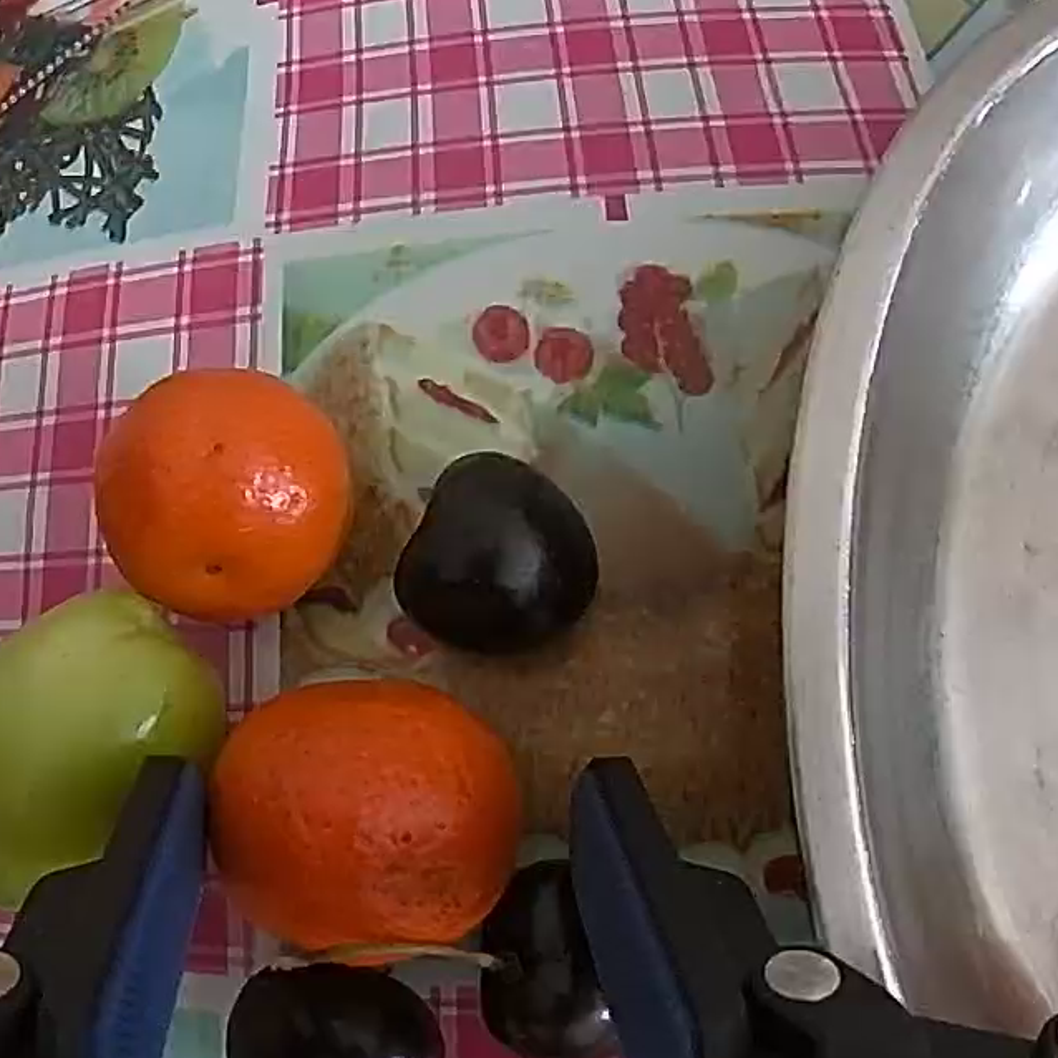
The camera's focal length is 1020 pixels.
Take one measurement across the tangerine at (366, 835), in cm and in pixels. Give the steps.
True size ~ 3.3 cm
Edges: (359, 678), (372, 945)
Size in the image = sqrt((372 - 359)**2 + (945 - 678)**2) = 267 px
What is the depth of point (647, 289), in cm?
15.8
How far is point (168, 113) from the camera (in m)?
0.193
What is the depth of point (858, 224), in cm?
11.9
